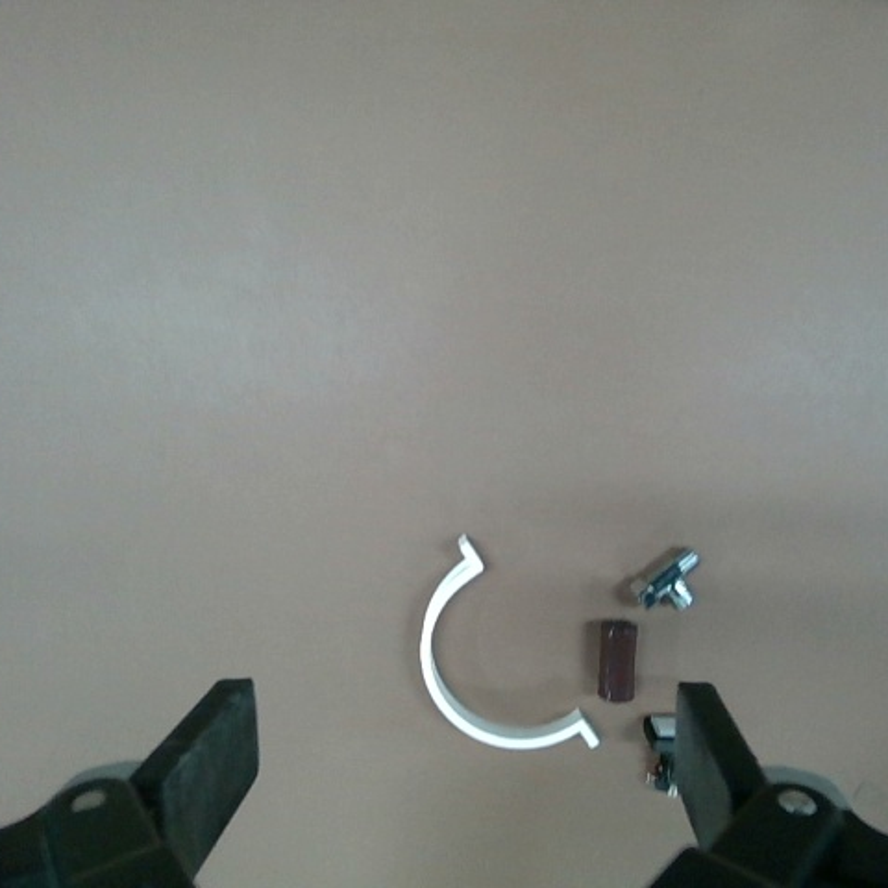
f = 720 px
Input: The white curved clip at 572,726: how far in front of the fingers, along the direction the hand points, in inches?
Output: about 15.7 in
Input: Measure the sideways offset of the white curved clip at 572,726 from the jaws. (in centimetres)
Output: right by 6.0 cm
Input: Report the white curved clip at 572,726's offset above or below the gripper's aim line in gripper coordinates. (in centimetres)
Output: down by 19.6 cm
